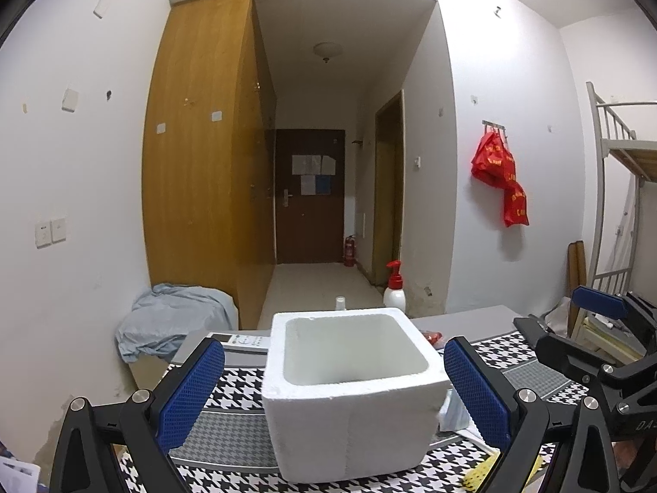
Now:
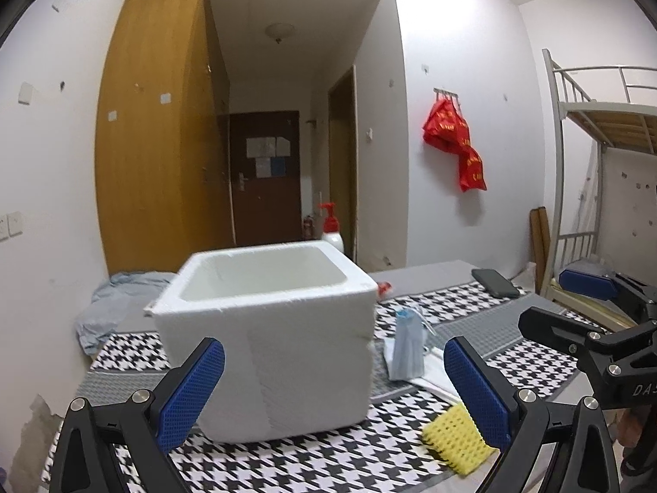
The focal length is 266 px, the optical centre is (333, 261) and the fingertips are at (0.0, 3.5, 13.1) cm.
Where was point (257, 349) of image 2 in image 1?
[354, 423]
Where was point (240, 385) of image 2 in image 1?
[329, 445]
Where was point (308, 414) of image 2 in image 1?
[376, 463]
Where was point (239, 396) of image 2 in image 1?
[327, 452]
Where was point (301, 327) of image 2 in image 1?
[392, 407]
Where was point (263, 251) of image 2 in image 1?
[341, 316]
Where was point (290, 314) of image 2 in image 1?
[386, 399]
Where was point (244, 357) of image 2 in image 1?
[342, 428]
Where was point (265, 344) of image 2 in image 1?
[360, 419]
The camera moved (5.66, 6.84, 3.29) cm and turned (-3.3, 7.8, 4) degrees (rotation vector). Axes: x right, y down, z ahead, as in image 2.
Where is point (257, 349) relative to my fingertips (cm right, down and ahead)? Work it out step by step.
Match in image 1: (354, 423)
Lens distortion: too large to triangulate
Estimated depth ≈ 18.8 cm
Right of the camera ≈ -5.7 cm
Down from the camera ≈ 6.7 cm
Offset = (right, down, depth) - fingertips = (-5.7, 6.7, 18.8) - (0.0, 3.5, 13.1) = (-5.7, 3.2, 5.7) cm
If I closed now, would that point be between the fingertips? no
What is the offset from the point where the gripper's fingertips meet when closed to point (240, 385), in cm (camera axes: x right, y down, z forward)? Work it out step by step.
Match in image 1: (329, 445)
Lens distortion: too large to triangulate
Estimated depth ≈ 19.2 cm
Right of the camera ≈ -7.7 cm
Down from the camera ≈ 10.1 cm
Offset = (right, down, depth) - fingertips = (-7.7, 10.1, 19.2) - (0.0, 3.5, 13.1) = (-7.7, 6.6, 6.1) cm
If I closed now, would that point be between the fingertips? no
